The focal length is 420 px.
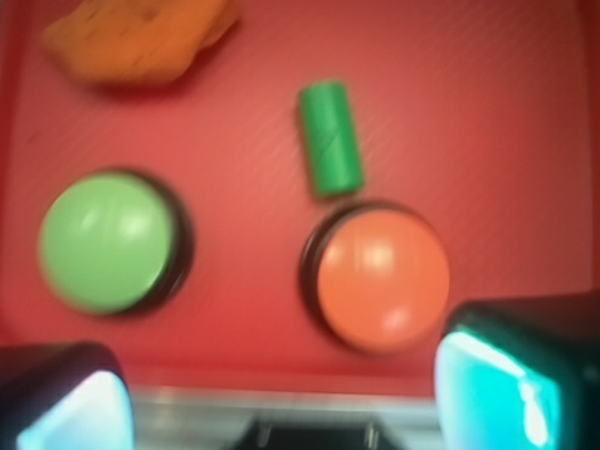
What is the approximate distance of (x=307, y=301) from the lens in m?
0.25

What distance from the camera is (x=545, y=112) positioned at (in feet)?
0.88

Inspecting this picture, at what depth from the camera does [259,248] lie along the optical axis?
250 mm

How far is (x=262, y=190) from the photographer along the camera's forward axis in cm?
25.3

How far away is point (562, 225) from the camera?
0.867 feet

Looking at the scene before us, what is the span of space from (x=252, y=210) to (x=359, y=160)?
0.07 metres

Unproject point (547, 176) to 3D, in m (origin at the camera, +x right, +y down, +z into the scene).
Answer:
(0.160, -0.031, 0.265)

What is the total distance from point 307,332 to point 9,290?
182mm

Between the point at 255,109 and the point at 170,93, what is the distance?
0.177 feet

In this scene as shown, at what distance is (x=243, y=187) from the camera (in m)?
0.25

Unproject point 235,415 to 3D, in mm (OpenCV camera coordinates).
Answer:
(-39, 117, 253)

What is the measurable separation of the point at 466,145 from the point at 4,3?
30.5 cm

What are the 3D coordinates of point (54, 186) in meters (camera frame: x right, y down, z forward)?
(-0.148, -0.023, 0.243)

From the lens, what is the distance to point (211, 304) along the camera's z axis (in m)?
0.25

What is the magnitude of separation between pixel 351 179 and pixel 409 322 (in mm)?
86

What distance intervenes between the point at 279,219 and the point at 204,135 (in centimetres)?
7.0

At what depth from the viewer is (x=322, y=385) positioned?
0.24 metres

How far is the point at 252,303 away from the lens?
248mm
